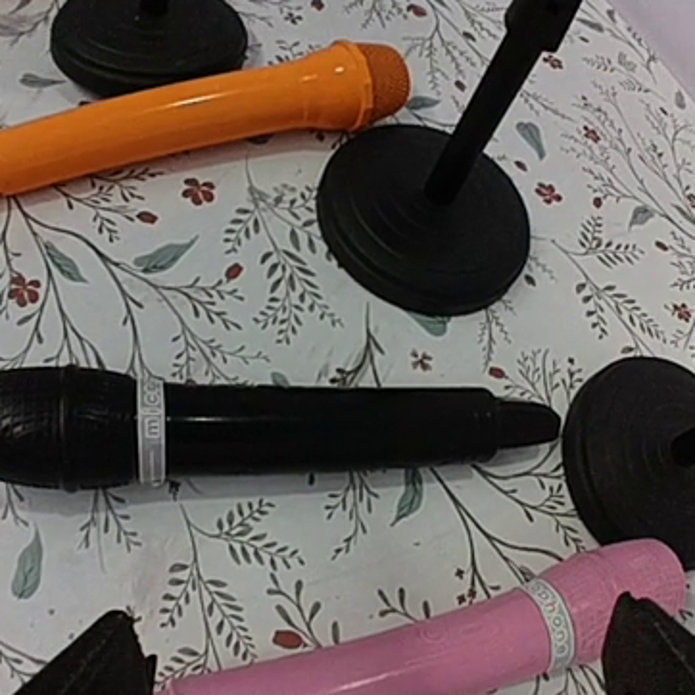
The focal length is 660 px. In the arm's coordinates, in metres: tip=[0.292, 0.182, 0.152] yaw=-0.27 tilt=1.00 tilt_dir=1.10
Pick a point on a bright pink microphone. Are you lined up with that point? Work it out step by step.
Bright pink microphone: pixel (398, 674)
Spot straight below the gripper: (258, 650)
Gap right in the image: about 0.042 m
Gap up in the image: about -0.008 m
Image right, in the arm's axes = (cos(yaw), sin(yaw)) = (cos(-0.27), sin(-0.27)) = (0.964, -0.267)
Image up, in the arm's axes = (-sin(yaw), cos(yaw)) = (0.267, 0.964)
Move = gap right * image right + gap up * image up = 0.042 * (0.964, -0.267) + (-0.008) * (0.267, 0.964) = (0.038, -0.019) m
New position = tip + move = (0.292, 0.182) + (0.038, -0.019) = (0.330, 0.163) m
Length of the move = sqrt(0.038^2 + (-0.019)^2) = 0.042 m
Lined up (within 0.02 m)? 0.042 >= 0.02, so no
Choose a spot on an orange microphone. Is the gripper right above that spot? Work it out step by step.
Orange microphone: pixel (348, 85)
Spot straight below the gripper: (258, 650)
Gap right in the image: about 0.023 m
Gap up in the image: about 0.252 m
Image right, in the arm's axes = (cos(yaw), sin(yaw)) = (cos(-0.27), sin(-0.27)) = (0.964, -0.267)
Image up, in the arm's axes = (-sin(yaw), cos(yaw)) = (0.267, 0.964)
Move = gap right * image right + gap up * image up = 0.023 * (0.964, -0.267) + 0.252 * (0.267, 0.964) = (0.089, 0.237) m
New position = tip + move = (0.292, 0.182) + (0.089, 0.237) = (0.381, 0.419) m
Length of the move = sqrt(0.089^2 + 0.237^2) = 0.253 m
Lined up (within 0.02 m)? 0.253 >= 0.02, so no
